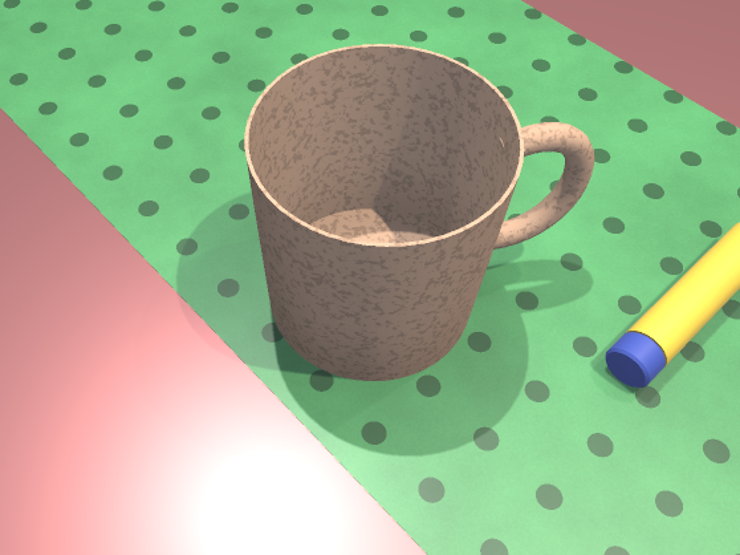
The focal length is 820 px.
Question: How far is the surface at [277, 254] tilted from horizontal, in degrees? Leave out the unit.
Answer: 88

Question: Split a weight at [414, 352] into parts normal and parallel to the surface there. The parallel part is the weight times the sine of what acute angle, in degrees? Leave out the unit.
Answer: 88

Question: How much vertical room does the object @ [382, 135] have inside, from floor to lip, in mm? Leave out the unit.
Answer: 84

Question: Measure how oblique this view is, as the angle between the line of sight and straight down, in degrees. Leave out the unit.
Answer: 35

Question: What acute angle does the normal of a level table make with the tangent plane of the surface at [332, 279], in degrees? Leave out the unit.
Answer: 2

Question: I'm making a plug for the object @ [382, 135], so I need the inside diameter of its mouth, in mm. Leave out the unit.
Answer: 85

